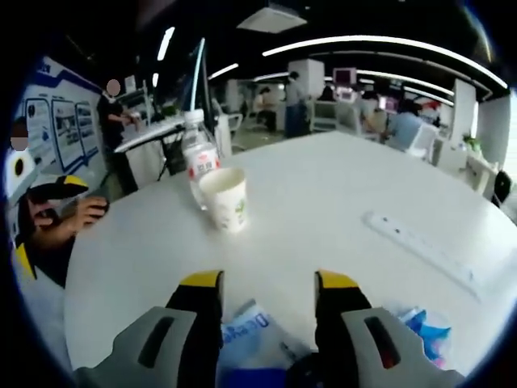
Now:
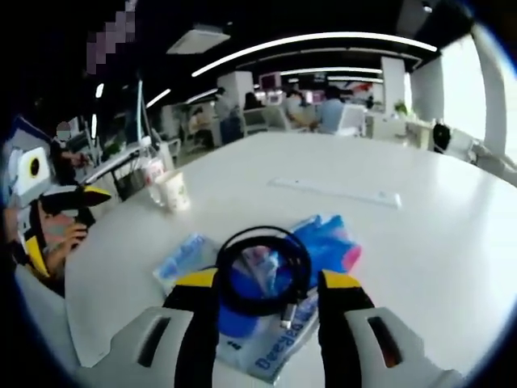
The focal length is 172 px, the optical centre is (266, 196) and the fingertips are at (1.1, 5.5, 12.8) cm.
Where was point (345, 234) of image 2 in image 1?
[448, 346]
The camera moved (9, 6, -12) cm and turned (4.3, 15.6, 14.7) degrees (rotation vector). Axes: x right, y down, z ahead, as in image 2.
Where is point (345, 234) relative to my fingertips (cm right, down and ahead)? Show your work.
Same point in image 1: (448, 346)
Lens distortion: too large to triangulate
Depth: about 20.5 cm
Right of the camera: about 10.4 cm
Down from the camera: about 4.9 cm
Offset = (right, down, depth) - fingertips = (10.4, 4.9, 20.5) - (1.1, 5.5, 12.8) = (9.3, -0.6, 7.7) cm
Between the fingers? no
